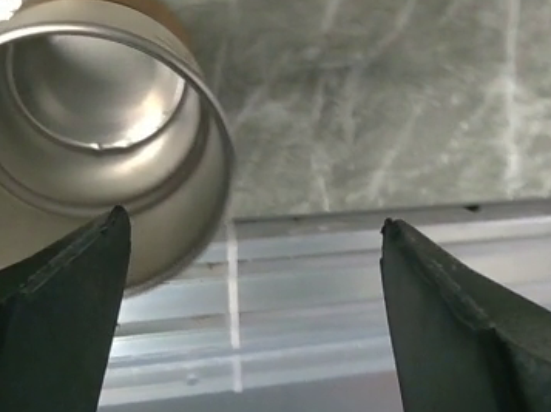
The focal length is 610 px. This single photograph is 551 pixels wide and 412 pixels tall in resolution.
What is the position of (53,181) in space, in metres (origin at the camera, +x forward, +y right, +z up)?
(0.202, -0.074, 0.008)

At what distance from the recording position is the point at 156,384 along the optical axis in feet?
0.983

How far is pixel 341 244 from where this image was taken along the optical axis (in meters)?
0.279

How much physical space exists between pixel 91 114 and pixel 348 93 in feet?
0.329

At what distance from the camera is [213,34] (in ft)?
0.717

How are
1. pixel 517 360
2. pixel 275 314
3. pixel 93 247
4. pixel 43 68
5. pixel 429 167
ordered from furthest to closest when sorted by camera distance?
pixel 275 314
pixel 429 167
pixel 43 68
pixel 93 247
pixel 517 360

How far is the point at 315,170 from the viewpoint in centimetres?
25.8

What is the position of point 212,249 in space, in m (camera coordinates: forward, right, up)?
(0.265, -0.027, -0.018)

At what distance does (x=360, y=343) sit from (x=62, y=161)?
0.175m

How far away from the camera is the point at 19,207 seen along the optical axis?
178 millimetres

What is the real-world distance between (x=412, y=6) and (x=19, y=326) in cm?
19.1

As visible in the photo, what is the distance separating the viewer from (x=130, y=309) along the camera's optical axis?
0.273 metres

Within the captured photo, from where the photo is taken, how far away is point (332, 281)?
28.9 centimetres

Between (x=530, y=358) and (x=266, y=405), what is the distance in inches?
10.65

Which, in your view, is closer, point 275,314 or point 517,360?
point 517,360

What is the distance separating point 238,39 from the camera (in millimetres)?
221

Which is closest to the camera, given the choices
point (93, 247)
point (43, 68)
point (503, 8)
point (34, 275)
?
point (34, 275)

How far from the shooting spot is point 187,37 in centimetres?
21.6

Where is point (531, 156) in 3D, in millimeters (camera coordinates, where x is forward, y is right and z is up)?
(278, 119, 23)

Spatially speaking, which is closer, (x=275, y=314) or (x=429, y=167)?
(x=429, y=167)

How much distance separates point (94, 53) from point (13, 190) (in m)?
0.062

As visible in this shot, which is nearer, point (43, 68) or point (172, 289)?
point (43, 68)

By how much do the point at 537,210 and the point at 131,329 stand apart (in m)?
0.202
